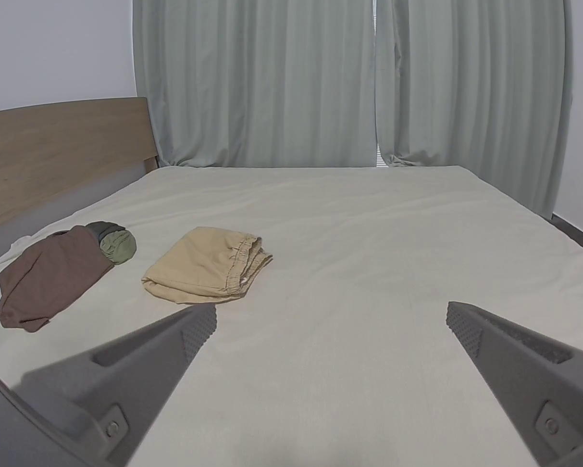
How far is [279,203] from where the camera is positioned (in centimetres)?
96.2

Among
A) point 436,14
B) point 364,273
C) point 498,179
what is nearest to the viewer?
point 364,273

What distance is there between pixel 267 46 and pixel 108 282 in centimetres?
132.0

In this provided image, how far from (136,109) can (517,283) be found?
192.5cm

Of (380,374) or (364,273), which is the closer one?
(380,374)

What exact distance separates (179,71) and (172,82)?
0.264 feet

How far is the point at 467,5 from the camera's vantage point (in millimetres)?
763

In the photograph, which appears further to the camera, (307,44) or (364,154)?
(364,154)

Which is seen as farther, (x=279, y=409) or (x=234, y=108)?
(x=234, y=108)

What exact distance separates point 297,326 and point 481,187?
3.523ft

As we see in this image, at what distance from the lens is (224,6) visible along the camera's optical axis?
1.045 m

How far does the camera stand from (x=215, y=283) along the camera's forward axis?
519 mm

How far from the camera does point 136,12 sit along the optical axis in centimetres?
107.4

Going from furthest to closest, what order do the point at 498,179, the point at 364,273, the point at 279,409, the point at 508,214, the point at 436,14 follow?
the point at 498,179 → the point at 436,14 → the point at 508,214 → the point at 364,273 → the point at 279,409

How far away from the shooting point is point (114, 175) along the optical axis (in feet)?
4.107

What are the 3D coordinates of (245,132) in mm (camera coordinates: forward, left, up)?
(1437, 292, 598)

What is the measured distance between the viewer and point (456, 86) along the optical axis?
1.048 meters

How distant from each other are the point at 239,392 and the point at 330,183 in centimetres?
94.1

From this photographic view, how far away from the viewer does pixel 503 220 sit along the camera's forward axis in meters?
0.670

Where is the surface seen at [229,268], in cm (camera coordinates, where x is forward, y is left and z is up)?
(54.8, 13.3, -7.6)

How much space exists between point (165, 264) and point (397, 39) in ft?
4.696

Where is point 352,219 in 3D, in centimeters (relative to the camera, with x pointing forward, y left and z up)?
(79.9, -19.7, 4.4)

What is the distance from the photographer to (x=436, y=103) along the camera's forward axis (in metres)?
1.102
